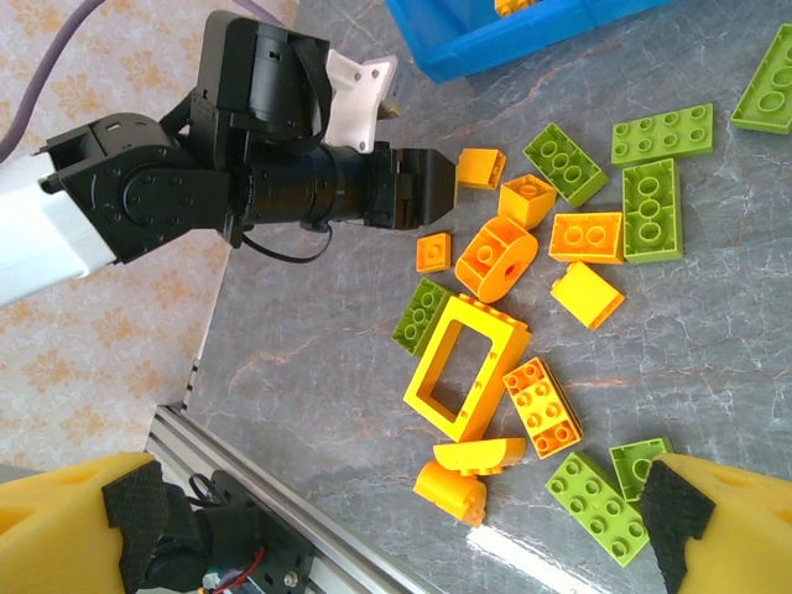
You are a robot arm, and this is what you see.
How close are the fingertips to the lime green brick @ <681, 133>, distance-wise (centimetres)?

33.4 cm

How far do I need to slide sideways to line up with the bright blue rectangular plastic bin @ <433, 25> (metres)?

0.030 m right

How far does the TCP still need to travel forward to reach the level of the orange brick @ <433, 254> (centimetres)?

34.8 cm

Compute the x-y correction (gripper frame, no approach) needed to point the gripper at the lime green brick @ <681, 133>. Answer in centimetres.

19.0 cm right; 2.8 cm up

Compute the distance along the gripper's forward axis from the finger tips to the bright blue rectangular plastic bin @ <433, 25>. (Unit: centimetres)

43.6 cm

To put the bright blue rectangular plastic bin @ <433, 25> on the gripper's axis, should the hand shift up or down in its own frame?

up

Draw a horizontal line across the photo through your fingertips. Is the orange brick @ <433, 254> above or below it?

above

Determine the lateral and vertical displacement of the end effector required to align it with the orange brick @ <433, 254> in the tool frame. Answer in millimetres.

30 mm right; 91 mm down

